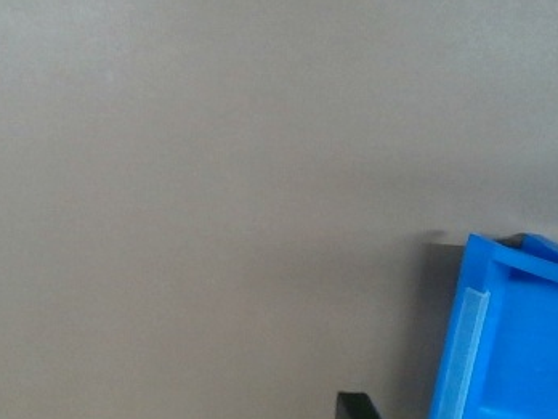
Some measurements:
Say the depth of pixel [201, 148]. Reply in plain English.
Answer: From the lens, pixel [201, 148] is about 60.6 centimeters away.
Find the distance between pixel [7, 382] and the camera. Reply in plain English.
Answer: The camera sees pixel [7, 382] at a depth of 64.0 centimeters.
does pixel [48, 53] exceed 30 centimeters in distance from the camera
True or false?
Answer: true
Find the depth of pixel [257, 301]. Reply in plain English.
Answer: The photo places pixel [257, 301] at a depth of 64.3 centimeters.
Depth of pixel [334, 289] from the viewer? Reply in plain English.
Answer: The z-distance from the camera to pixel [334, 289] is 64.7 centimeters.
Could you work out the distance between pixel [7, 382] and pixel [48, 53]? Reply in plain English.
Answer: The Euclidean distance from pixel [7, 382] to pixel [48, 53] measures 35.2 centimeters.
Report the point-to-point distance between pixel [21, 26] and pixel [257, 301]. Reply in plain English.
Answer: The distance of pixel [21, 26] from pixel [257, 301] is about 35.8 centimeters.
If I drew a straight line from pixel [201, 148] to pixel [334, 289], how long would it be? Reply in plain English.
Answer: Straight-line distance, pixel [201, 148] to pixel [334, 289]: 19.7 centimeters.
